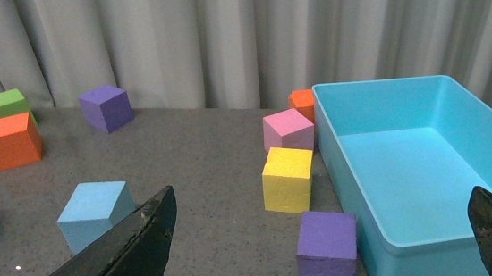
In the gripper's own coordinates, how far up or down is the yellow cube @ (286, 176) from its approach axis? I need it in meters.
Move the gripper 0.204 m down.
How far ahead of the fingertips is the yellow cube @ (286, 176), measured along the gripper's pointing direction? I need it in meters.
0.255 m along the approach axis.
